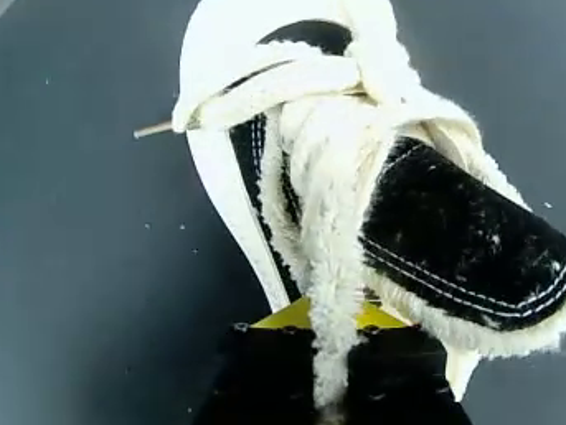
**Tell me the distance between the camera and the spot at pixel (228,313). Report lengths in cm. A rough figure will do.**
21 cm.

**Not the pixel distance, the real one: how far is the spot at pixel (228,313) from the spot at pixel (134,83), in cm? A rough figure will do.**
17 cm.

**Depth-wise, the spot at pixel (134,83) or the spot at pixel (537,210): which comes first?**
The spot at pixel (537,210).

**What's the z-distance of the spot at pixel (174,210) from the camera, in cm? A rough figure will do.**
22 cm.

**Which has more distance from the camera: the spot at pixel (98,10) or the spot at pixel (560,391)?**
The spot at pixel (98,10).

**What's the range from the camera to the spot at pixel (142,297), in cm? A rough figure will do.**
22 cm.

**Estimate the real-world distance between the spot at pixel (560,391) and the spot at pixel (98,10). Report lengths in cm. A rough figure will do.**
50 cm.

